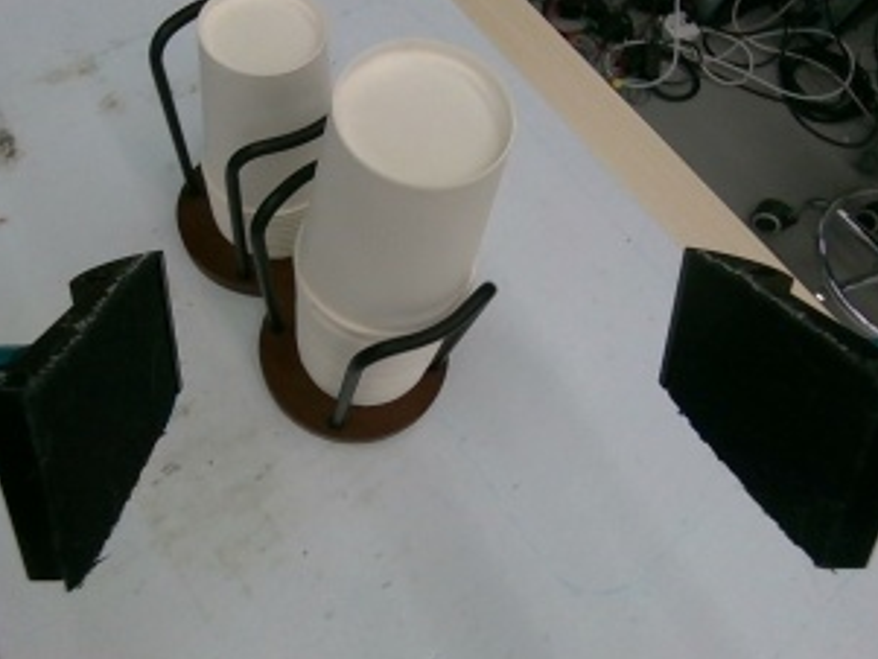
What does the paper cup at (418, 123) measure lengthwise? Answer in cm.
10.3

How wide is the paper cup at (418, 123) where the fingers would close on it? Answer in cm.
5.4

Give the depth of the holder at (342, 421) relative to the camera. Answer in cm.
32.5

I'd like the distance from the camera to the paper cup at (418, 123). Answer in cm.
18.3

